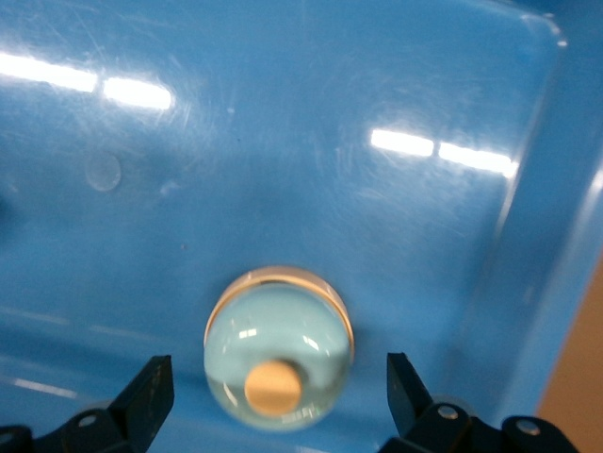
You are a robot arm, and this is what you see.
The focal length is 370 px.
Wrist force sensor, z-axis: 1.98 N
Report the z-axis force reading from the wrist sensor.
1.98 N

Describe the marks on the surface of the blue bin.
The blue surface is covered in fine, pale scratches and scuffs.

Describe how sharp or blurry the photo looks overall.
Slightly blurry

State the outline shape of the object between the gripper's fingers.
Round

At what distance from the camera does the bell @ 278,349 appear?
12.6 cm.

